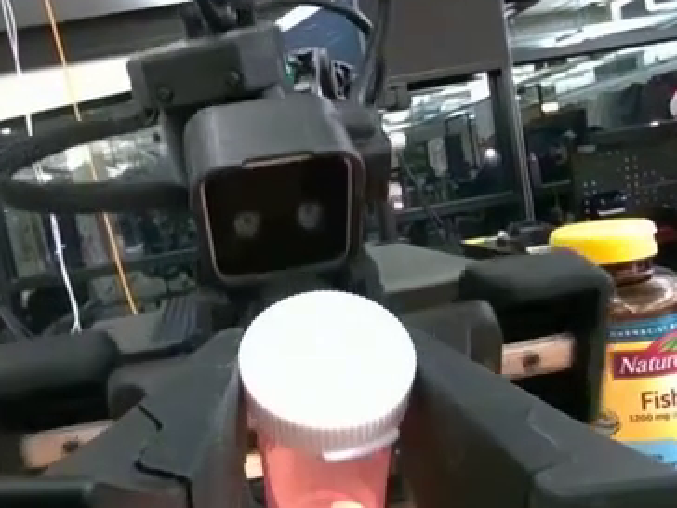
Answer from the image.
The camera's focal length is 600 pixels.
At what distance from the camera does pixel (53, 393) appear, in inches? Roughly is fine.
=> about 6in
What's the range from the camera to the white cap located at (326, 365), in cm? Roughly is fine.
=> about 9cm
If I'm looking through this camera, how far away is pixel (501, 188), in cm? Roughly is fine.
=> about 371cm
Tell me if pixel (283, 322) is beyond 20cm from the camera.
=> nope
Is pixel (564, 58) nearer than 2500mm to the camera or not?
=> nope
